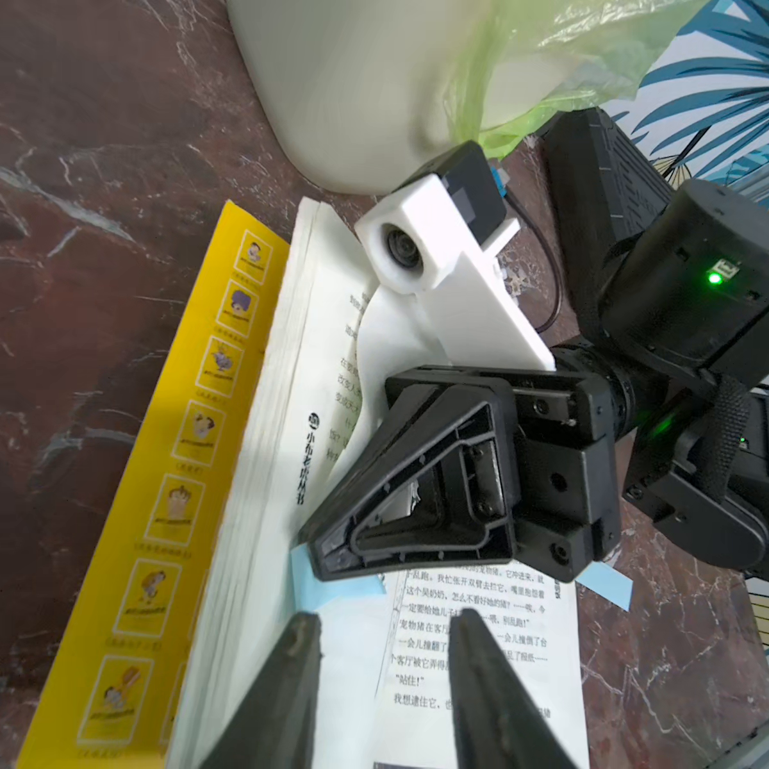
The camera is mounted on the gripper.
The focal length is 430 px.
To group a napkin with the yellow cover at (104, 716), which side of the photo, left or right, should it be placed on?
=> Left.
Panning which way, left or right, would bring the blue sticky note at (609, 588) through the centre of the view before it exits?
=> Right.
